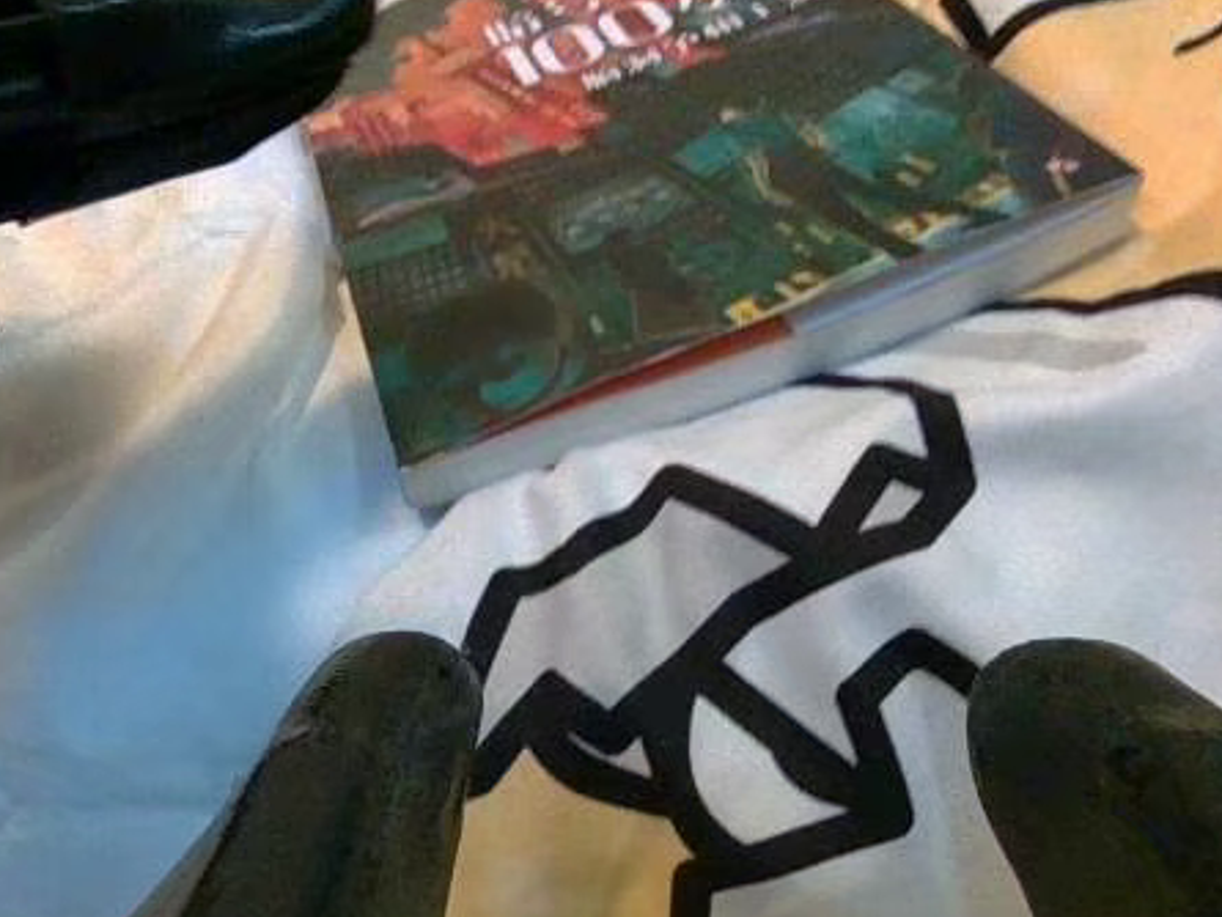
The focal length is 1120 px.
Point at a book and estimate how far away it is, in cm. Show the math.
Location: (646, 182)
Opposite edges: (344, 271), (970, 56)
Apparent size = √((970 - 344)² + (271 - 56)²) = 662 px
Actual size ≈ 13.8 cm
Distance from the camera = focal length × actual size / apparent size = 1120 × 13.8 / 662 = 23.3 cm
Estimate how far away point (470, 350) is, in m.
0.208
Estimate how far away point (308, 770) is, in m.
0.075
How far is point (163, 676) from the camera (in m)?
0.190
